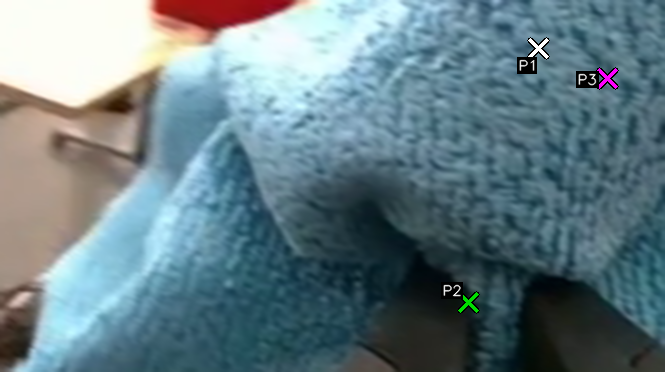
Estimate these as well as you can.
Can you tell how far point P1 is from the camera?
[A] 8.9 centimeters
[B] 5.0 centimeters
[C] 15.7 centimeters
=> [A]
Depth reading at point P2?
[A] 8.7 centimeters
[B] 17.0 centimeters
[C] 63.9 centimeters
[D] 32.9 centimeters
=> [A]
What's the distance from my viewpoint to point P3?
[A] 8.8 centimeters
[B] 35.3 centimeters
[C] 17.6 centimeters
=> [A]
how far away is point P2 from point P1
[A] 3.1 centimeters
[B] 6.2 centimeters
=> [A]
